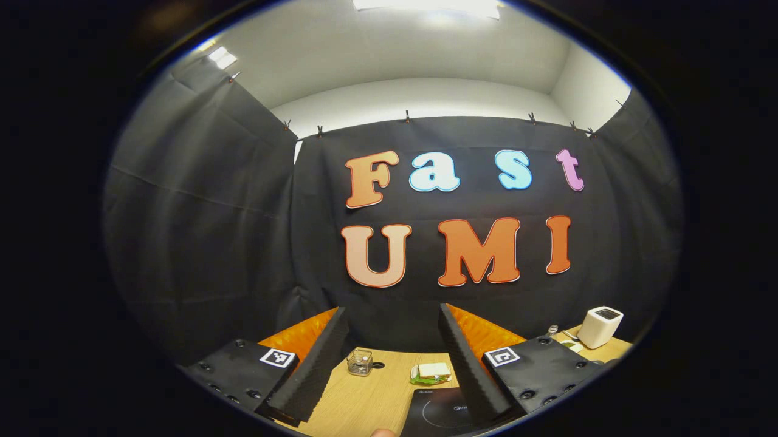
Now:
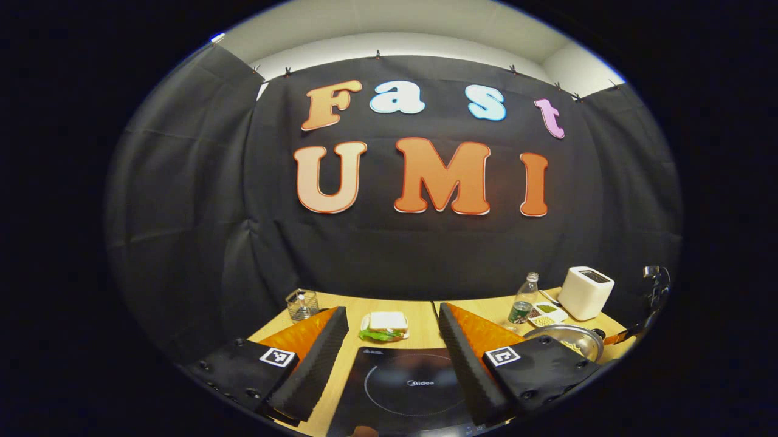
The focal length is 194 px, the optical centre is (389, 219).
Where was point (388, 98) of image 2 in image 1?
[426, 173]
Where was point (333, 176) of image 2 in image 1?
[381, 256]
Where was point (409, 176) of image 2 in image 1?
[450, 256]
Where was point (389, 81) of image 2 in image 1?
[424, 152]
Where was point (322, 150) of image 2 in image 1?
[369, 230]
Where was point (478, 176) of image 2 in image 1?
[510, 249]
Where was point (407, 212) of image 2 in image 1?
[449, 286]
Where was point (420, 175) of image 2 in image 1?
[460, 254]
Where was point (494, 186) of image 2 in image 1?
[523, 254]
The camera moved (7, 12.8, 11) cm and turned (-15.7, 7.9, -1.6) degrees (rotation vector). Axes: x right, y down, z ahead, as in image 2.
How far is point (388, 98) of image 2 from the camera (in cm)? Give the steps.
In image 1: (426, 173)
Lens distortion: too large to triangulate
Depth ≈ 67.5 cm
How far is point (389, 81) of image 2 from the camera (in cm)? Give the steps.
In image 1: (424, 152)
Lens distortion: too large to triangulate
Depth ≈ 65.9 cm
